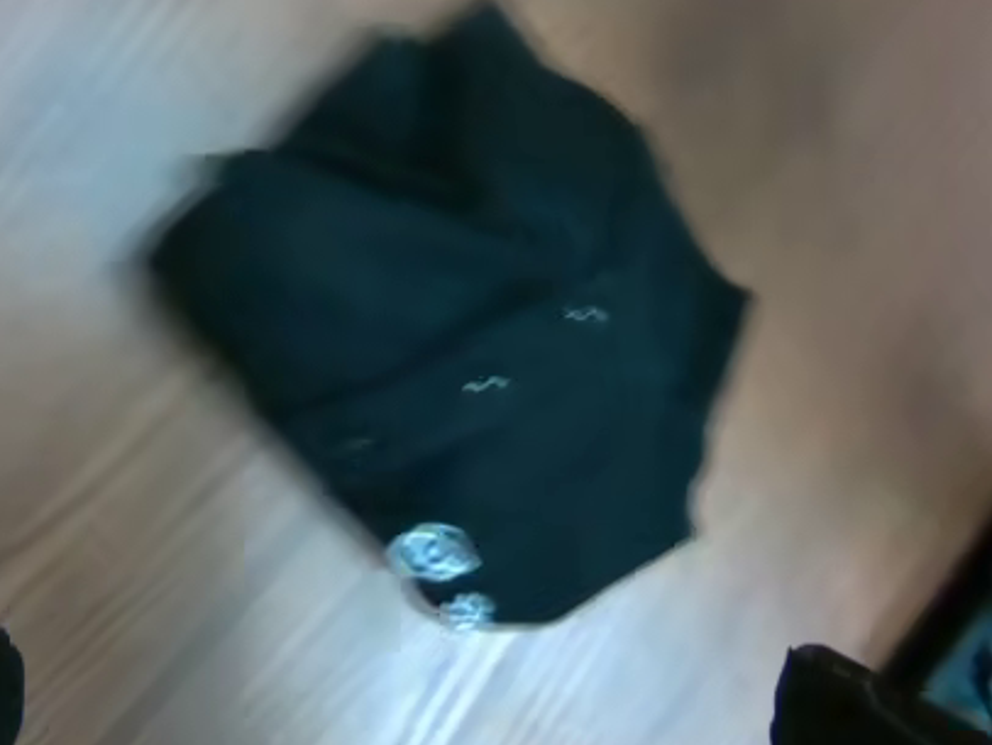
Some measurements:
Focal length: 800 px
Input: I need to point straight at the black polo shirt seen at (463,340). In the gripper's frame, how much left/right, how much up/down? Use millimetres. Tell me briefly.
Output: Go 19 millimetres right and 23 millimetres down.
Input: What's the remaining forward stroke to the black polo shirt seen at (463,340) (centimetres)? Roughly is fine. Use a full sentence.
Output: In the pointing direction, the distance still to close between the jaws and the black polo shirt seen at (463,340) is 16 centimetres.
